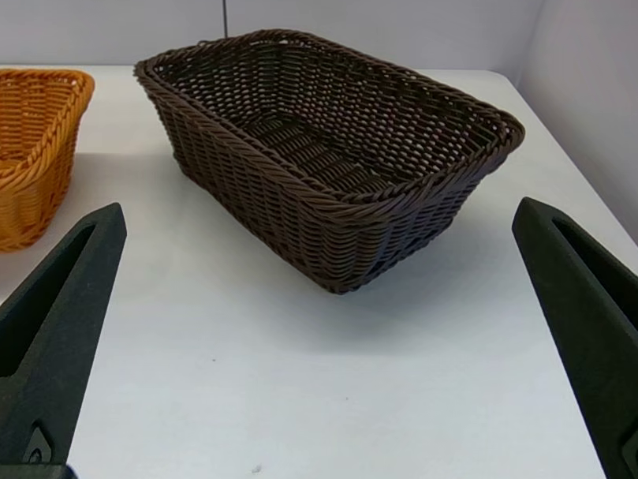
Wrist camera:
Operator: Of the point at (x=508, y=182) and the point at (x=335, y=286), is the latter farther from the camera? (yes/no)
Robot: no
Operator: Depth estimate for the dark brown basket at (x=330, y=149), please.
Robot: Depth: 61.3 centimeters.
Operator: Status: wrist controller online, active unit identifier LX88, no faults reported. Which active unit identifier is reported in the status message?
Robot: The identifier is LX88.
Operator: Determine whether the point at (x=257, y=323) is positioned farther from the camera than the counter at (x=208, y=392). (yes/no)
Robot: yes
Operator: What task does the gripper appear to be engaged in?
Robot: The gripper appears to be positioned to approach or handle a woven basket.
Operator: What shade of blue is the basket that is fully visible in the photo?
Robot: The fully visible basket is not blue; it is dark brown.
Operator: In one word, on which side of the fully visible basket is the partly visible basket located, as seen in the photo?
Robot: Left
